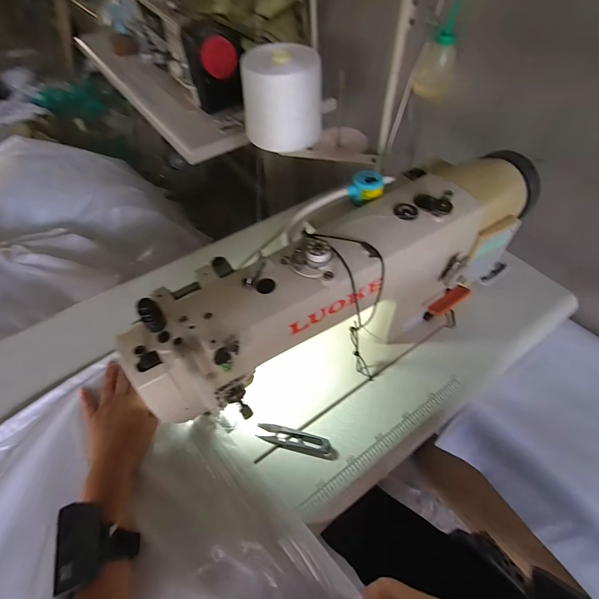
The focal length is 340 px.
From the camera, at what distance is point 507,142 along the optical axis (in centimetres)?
75.1

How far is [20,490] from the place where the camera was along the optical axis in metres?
0.43

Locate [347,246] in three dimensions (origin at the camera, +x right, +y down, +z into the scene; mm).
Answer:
(54, -59, 377)

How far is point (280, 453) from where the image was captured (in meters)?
0.46

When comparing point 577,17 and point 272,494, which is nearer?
point 272,494

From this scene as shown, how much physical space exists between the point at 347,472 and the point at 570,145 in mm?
718

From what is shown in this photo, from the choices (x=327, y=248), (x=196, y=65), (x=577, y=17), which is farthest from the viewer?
(x=196, y=65)

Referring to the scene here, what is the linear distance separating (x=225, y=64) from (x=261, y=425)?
2.997 ft

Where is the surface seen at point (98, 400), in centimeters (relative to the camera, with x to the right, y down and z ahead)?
(-28.8, 14.4, 48.5)

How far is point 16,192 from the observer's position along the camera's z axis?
1.31 m

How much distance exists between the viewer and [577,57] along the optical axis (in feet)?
2.12

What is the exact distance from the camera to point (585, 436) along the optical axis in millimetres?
670

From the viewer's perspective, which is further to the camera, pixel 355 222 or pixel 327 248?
pixel 355 222

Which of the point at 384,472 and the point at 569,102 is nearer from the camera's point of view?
the point at 384,472

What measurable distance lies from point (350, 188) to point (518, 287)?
1.314 feet

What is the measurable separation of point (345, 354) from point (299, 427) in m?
0.13

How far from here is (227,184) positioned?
6.896ft

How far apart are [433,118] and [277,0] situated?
532mm

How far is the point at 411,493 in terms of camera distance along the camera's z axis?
1140 millimetres

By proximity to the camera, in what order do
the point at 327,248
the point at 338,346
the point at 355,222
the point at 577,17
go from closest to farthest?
the point at 327,248
the point at 355,222
the point at 338,346
the point at 577,17

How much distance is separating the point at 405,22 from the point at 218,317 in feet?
2.04

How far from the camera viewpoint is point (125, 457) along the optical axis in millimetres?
416

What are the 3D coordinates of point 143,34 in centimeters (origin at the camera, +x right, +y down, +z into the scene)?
(-56.9, -96.7, 123.3)
